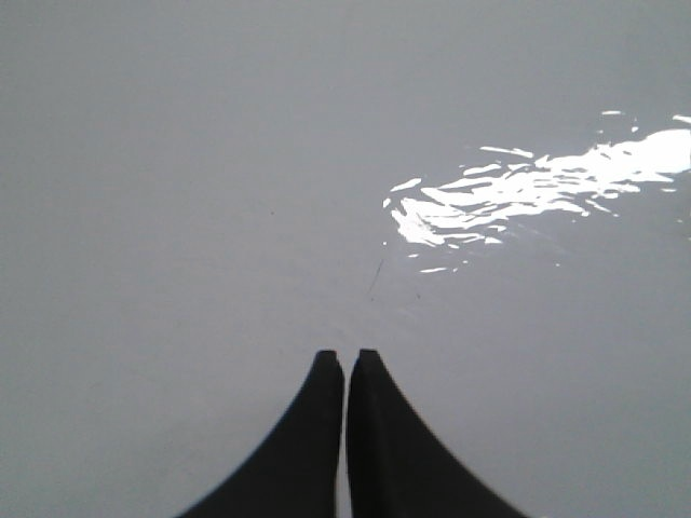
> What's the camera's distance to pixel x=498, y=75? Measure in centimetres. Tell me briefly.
Judging by eye, pixel x=498, y=75 is 26 cm from the camera.
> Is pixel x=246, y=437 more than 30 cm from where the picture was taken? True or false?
False.
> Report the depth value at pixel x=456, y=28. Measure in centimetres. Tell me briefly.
The depth at pixel x=456, y=28 is 28 cm.
